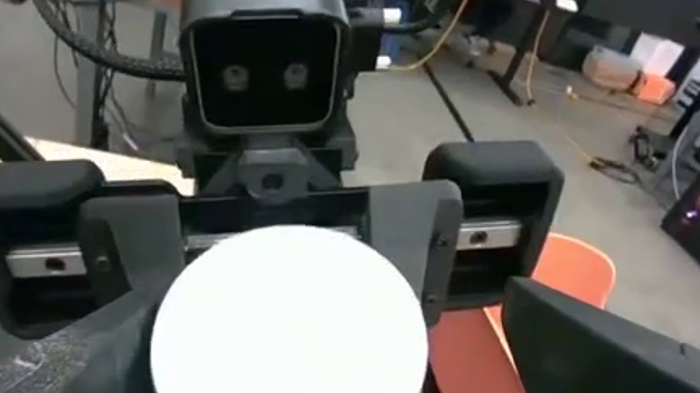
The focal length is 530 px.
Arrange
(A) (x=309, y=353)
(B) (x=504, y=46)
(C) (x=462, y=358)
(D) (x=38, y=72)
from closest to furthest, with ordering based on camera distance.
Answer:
(A) (x=309, y=353)
(C) (x=462, y=358)
(D) (x=38, y=72)
(B) (x=504, y=46)

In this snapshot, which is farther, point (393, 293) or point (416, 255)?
point (416, 255)

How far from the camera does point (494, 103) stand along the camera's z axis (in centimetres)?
431.3

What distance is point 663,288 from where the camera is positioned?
2696 millimetres

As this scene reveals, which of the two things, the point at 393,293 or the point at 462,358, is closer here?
the point at 393,293

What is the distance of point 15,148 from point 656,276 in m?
3.005

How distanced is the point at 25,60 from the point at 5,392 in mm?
3095

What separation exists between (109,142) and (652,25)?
14.773 feet

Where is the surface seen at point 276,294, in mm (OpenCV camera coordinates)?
(-12, 16, 87)

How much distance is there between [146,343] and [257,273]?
0.071 feet

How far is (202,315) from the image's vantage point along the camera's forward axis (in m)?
0.084

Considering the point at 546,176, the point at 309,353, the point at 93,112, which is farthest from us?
the point at 93,112

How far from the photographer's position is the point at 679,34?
4582mm

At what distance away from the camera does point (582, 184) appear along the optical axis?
11.569ft

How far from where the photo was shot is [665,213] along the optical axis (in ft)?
11.572

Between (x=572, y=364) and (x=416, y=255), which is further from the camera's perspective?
(x=416, y=255)

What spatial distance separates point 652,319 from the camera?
2.411 m

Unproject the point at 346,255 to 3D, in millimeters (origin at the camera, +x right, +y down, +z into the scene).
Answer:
(-1, 10, 92)

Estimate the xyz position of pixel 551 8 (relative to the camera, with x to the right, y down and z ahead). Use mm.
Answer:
(1568, -1471, 4345)

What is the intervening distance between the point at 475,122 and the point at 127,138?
8.547 ft

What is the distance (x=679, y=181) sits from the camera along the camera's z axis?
3625mm

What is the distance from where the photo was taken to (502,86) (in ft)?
15.298

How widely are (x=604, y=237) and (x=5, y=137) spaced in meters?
3.056
